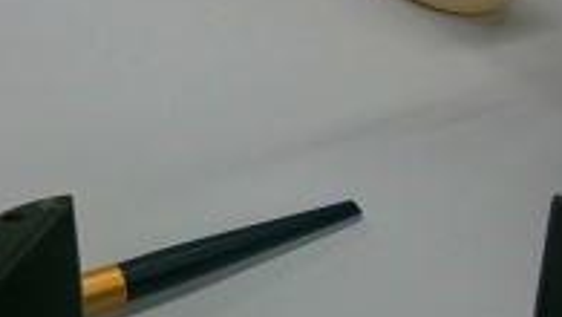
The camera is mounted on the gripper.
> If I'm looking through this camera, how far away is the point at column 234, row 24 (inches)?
about 13.7 inches
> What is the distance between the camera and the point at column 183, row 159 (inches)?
about 10.1 inches
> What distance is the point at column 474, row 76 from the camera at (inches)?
about 14.3 inches
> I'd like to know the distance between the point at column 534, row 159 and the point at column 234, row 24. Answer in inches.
about 6.8 inches
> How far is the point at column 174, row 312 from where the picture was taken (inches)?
about 8.0 inches
